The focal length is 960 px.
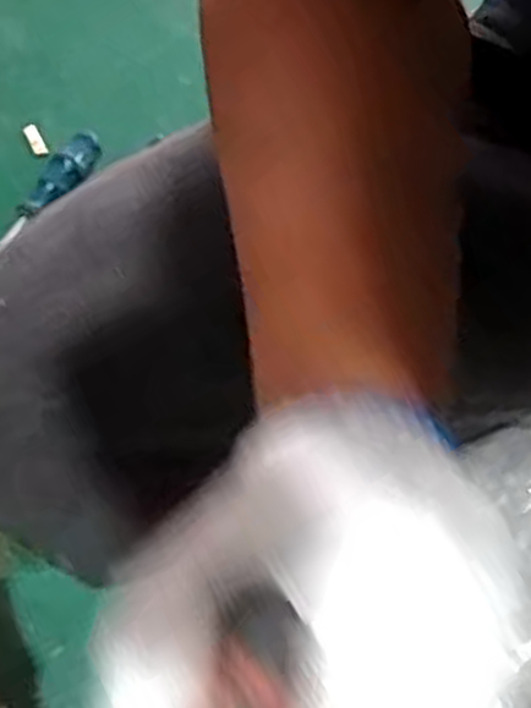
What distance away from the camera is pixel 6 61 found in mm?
858

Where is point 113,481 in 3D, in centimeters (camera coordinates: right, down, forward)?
(-7.0, 5.6, 44.3)

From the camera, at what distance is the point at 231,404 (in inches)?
16.81

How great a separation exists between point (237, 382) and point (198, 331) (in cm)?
2.7

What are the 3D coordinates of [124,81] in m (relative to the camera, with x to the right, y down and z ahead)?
(-0.132, -0.254, 0.859)

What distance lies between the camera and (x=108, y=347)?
1.407 ft

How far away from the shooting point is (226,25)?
1.106 ft

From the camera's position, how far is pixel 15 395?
430 millimetres

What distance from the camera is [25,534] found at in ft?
1.53

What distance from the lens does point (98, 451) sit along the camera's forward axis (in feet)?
1.42

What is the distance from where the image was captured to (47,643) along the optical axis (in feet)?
2.12

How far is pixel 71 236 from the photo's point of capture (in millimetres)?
455

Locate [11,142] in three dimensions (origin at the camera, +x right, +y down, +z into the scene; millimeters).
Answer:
(-227, -188, 821)
